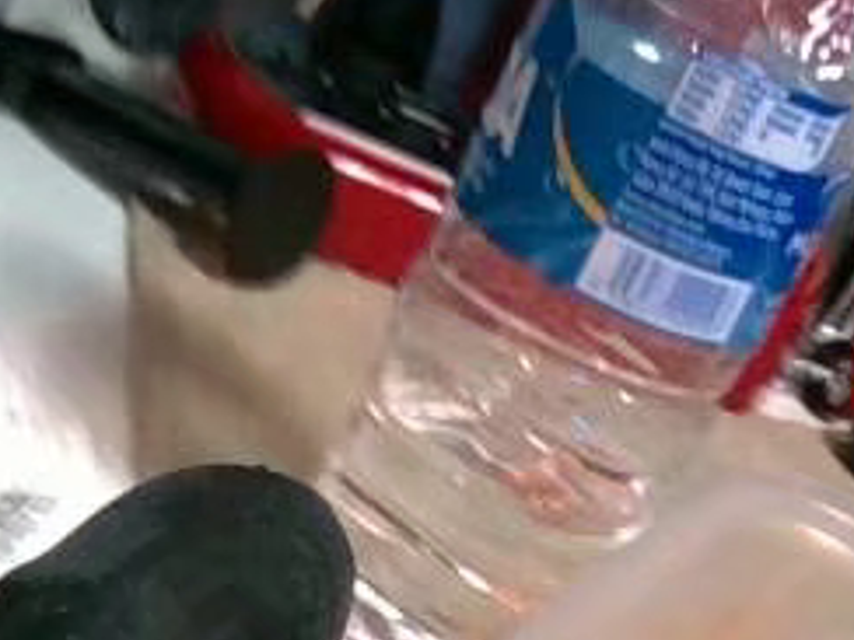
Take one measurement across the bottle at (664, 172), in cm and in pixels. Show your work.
Real size ≈ 5.9 cm
Edges: (495, 95), (813, 241)
Size in the image = √((813 - 495)² + (241 - 95)²) = 350 px
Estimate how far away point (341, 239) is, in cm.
48.8
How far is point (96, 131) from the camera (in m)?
0.46
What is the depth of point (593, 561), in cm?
26.0
